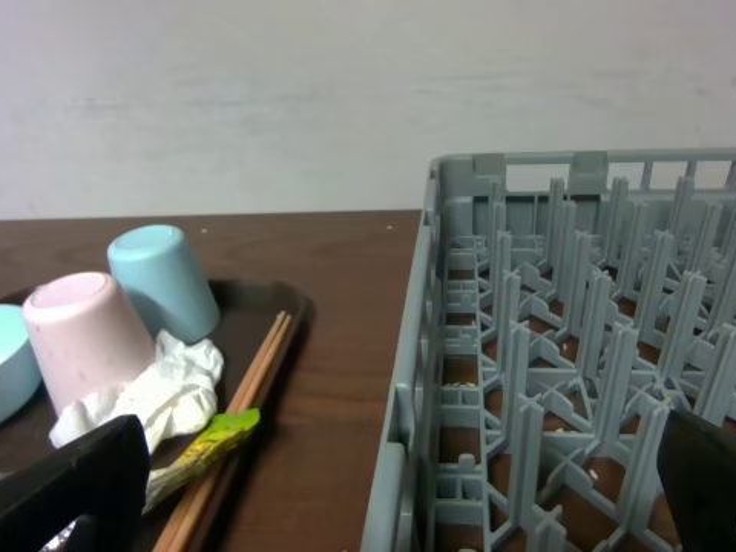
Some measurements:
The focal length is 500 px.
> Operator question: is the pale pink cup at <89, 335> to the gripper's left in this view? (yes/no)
yes
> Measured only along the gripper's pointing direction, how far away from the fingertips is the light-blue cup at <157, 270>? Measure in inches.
Approximately 10.4 in.
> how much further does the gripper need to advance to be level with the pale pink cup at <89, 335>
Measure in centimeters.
The pale pink cup at <89, 335> is 19.0 cm ahead.
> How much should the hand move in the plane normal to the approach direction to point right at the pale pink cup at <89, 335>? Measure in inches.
The sideways and vertical offset from the gripper's axis to the pale pink cup at <89, 335> is 7.8 in to the left and 3.6 in down.
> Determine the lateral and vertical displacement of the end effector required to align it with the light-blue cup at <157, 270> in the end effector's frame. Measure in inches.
To line the gripper up with the light-blue cup at <157, 270> in its own frame, it should move 7.4 in to the left and 3.1 in down.
